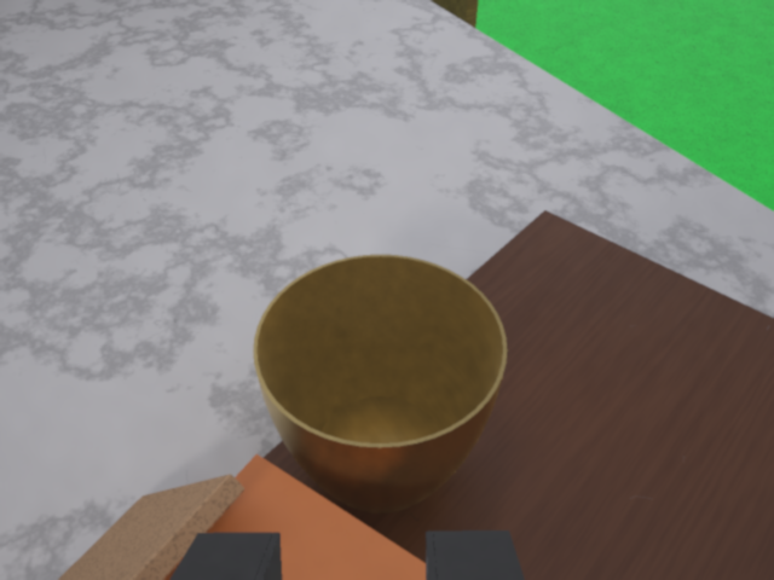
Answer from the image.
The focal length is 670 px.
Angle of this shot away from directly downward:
45°
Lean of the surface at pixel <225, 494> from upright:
51°
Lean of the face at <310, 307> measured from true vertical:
5°
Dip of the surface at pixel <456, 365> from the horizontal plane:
76°
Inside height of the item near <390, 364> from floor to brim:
63 millimeters
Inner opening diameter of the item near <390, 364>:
75 millimeters
